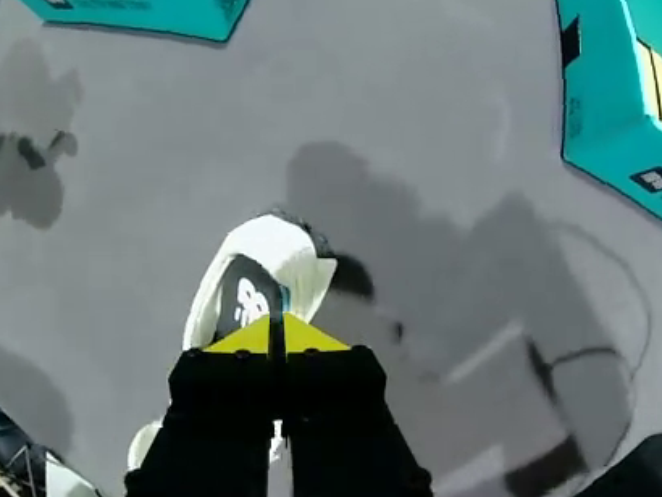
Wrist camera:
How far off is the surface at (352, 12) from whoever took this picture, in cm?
Somewhere near 31 cm.
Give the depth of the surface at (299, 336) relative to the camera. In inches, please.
About 4 in.
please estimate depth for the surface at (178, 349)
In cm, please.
About 31 cm.
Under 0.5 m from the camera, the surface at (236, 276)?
yes
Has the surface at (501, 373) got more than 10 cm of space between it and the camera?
yes
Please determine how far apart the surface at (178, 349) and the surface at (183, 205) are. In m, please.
That's roughly 0.15 m.
